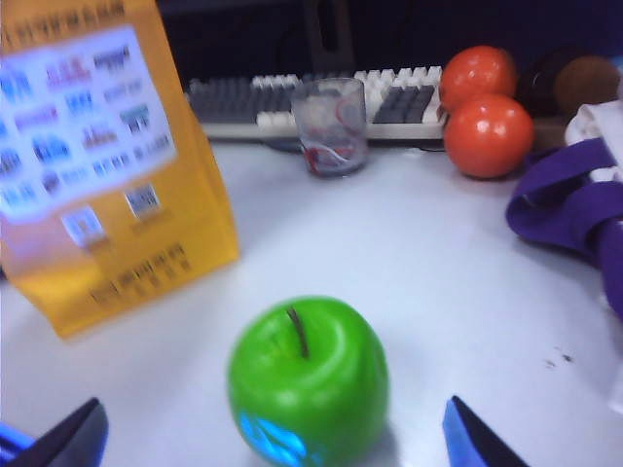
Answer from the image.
[request] What's the approach-axis offset to the green apple from the fingertips? (Unit: millimeters)
[reply] 63
[request] What's the approach-axis offset to the brown fruit from the fingertips? (Unit: millimeters)
[reply] 343
[request] Right or left: which way to slide the gripper toward the brown fruit?
[reply] right
[request] What's the lateral misalignment of the green apple relative to the jaws? (Unit: millimeters) Use signs: + is right.
[reply] 3
